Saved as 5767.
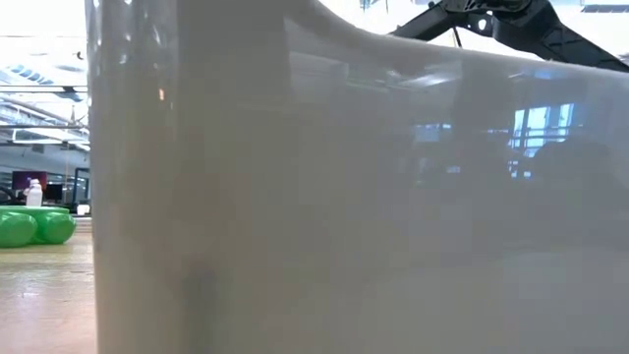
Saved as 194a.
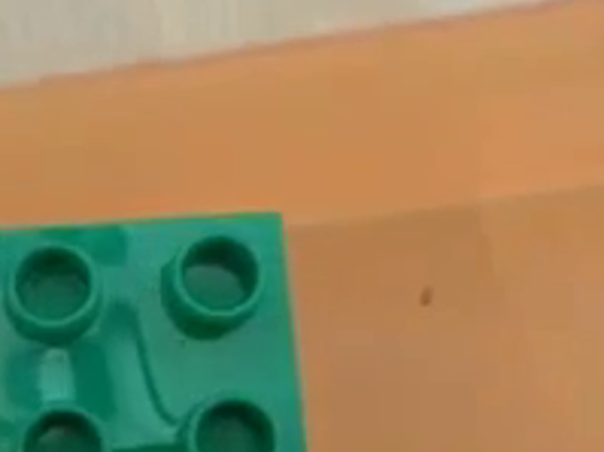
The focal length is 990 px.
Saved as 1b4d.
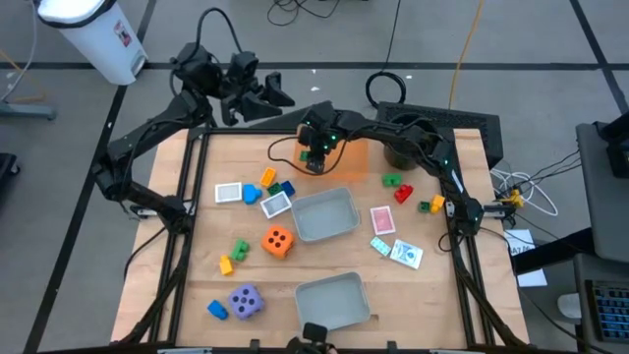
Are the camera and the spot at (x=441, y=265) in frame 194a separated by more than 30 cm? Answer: no
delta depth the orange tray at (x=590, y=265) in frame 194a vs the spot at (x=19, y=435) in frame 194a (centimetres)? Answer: by 10.5 cm
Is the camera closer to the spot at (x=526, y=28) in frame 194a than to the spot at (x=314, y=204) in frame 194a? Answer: yes
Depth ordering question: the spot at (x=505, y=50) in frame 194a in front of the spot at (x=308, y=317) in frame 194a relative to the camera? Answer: yes
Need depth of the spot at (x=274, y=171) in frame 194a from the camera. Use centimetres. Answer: Around 18.2 cm.
